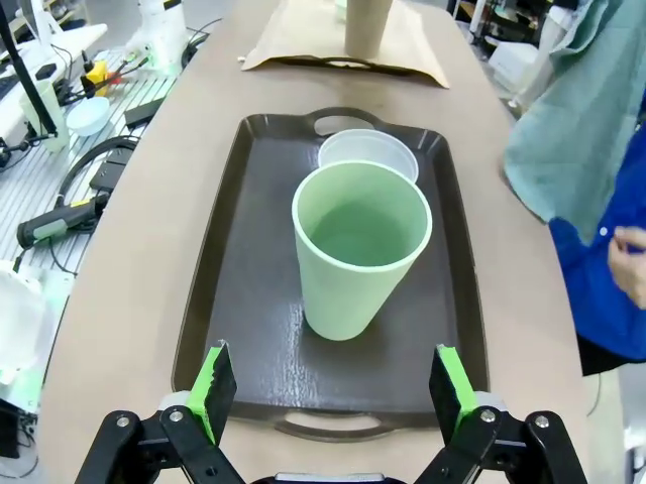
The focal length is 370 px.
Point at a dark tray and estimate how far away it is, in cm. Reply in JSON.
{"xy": [288, 368], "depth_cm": 32.4}
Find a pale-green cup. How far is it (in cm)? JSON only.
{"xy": [361, 217], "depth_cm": 28.1}
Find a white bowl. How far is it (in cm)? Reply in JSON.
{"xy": [86, 120], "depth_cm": 65.0}
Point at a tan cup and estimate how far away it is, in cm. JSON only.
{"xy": [366, 15], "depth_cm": 53.9}
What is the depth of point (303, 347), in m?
0.337
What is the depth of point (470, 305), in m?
0.354
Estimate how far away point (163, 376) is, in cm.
31.2
